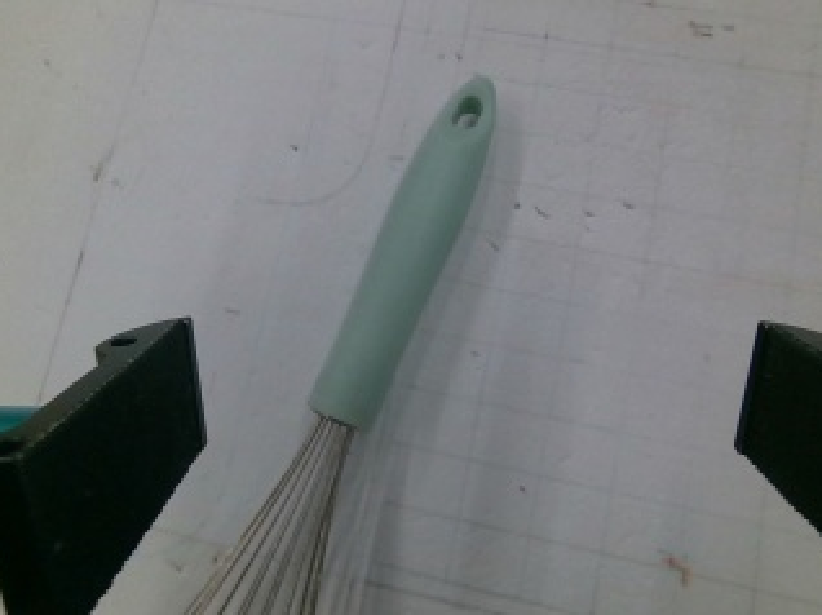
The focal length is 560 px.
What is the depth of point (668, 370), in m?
0.19
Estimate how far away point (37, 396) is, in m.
0.20
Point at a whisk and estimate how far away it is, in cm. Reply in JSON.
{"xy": [262, 585], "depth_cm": 18.7}
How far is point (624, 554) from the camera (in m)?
0.18
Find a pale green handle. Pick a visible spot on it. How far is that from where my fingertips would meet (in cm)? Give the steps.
Where the fingertips would meet: pixel (461, 347), depth: about 11.4 cm
Pale green handle: pixel (430, 205), depth: about 18.1 cm
Ahead = object depth - fingertip depth = 18.1 - 11.4 = 6.7 cm
Right of the fingertips: about -0.4 cm
Down from the fingertips: about -4.1 cm
Distance = sqrt(ahead^2 + right^2 + down^2) = sqrt(6.7^2 + (-0.4)^2 + (-4.1)^2) = 7.9 cm
